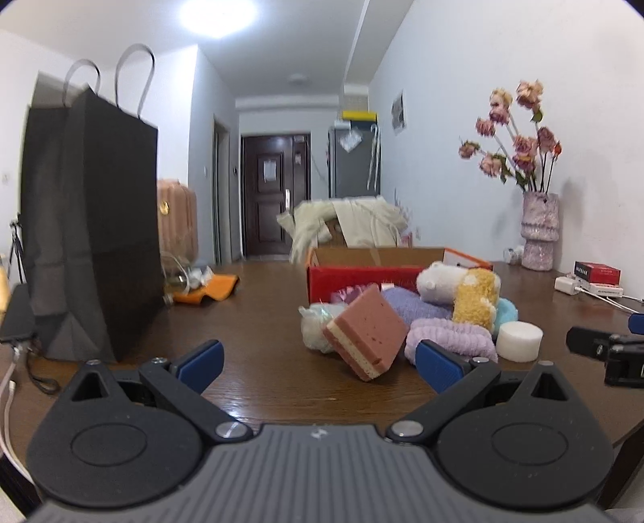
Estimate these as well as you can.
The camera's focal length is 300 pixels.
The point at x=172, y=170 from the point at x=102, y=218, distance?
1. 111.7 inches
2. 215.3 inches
1
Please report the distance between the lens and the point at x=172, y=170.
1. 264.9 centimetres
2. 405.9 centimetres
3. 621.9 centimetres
1
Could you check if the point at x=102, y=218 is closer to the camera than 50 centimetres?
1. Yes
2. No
1
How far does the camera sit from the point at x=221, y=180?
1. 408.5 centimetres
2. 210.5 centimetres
1
